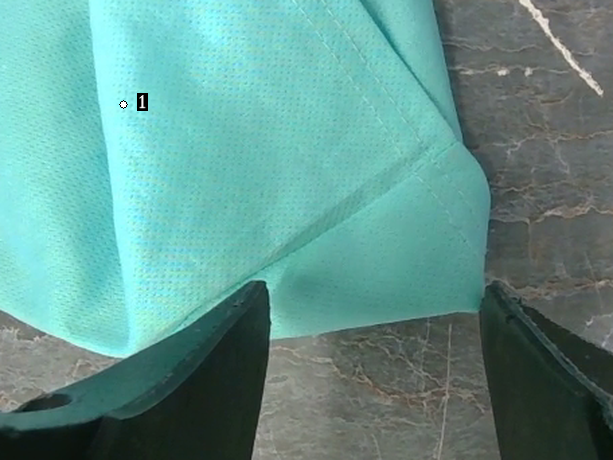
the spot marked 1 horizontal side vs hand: left
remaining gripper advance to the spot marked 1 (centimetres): 3.8
